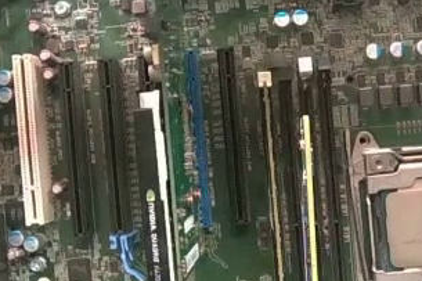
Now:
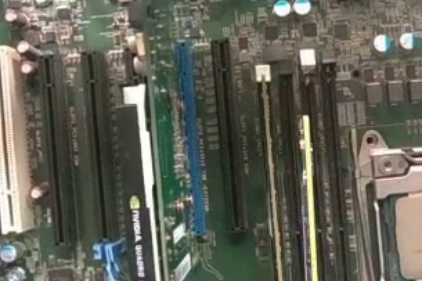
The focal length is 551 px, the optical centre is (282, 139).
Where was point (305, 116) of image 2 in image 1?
[305, 119]
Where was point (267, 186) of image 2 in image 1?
[268, 182]
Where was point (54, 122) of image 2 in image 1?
[73, 124]
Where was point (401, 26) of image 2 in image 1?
[392, 36]
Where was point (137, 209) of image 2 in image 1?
[152, 202]
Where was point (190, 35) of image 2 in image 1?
[197, 43]
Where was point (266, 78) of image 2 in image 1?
[267, 83]
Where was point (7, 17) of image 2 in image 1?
[30, 27]
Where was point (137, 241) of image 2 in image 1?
[152, 230]
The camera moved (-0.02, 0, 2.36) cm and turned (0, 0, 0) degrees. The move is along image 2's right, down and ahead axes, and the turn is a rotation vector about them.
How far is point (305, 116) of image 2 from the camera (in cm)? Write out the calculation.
In image 1: (305, 119)
Lens distortion: small
Without the rotation = (305, 119) rotated by (0, 0, 0) degrees = (305, 119)
Shift in y = 119 - 116 = 3 px, too small to triangulate
Depth by eye: about 25.0 cm
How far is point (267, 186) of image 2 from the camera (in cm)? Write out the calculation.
In image 1: (268, 182)
Lens distortion: small
Without the rotation = (268, 182) rotated by (0, 0, 0) degrees = (268, 182)
Shift in y = 182 - 186 = -4 px, too small to triangulate
Depth by eye: about 26.1 cm
